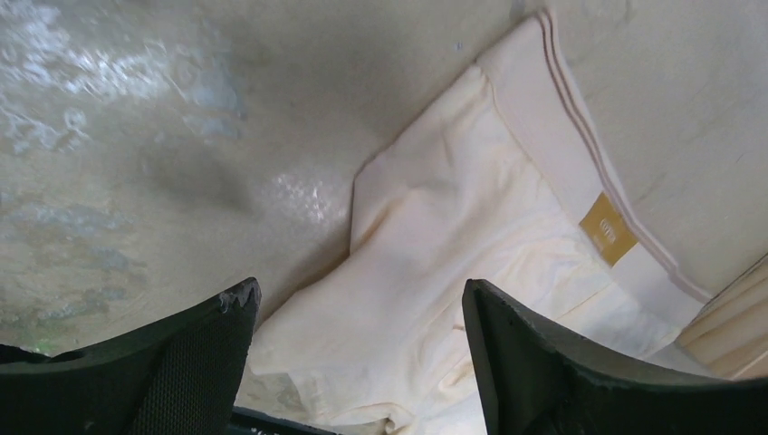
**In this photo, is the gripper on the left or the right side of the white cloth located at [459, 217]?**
left

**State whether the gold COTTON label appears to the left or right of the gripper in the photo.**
right

